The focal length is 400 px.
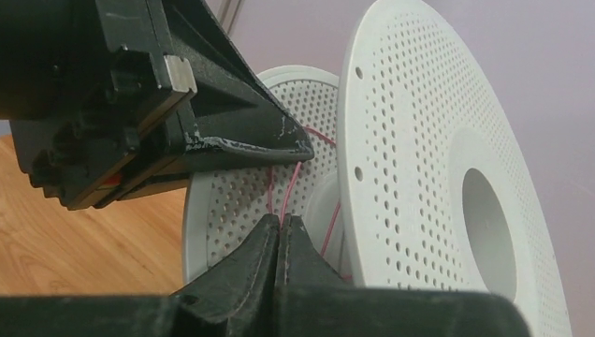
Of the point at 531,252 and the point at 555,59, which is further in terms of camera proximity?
the point at 555,59

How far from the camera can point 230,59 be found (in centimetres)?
14.7

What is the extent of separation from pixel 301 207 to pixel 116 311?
13.8 centimetres

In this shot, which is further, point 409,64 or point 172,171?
point 409,64

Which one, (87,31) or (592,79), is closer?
(87,31)

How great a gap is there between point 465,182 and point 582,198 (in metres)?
0.596

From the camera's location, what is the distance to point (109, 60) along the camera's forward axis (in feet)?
0.277

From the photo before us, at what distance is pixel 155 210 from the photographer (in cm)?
52.3

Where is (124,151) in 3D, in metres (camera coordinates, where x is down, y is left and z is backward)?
(-0.004, 0.041, -0.095)

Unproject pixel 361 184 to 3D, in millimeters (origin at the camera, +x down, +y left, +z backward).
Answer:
(4, -15, -97)

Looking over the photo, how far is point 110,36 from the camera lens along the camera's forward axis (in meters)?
0.085

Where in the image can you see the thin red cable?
[294,176]

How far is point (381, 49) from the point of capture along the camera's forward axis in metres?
0.128

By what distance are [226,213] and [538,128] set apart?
637 millimetres

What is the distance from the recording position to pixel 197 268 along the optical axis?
0.131m

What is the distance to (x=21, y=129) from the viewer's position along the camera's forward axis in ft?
0.398

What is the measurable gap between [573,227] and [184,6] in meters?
0.718

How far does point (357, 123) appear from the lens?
0.105 metres
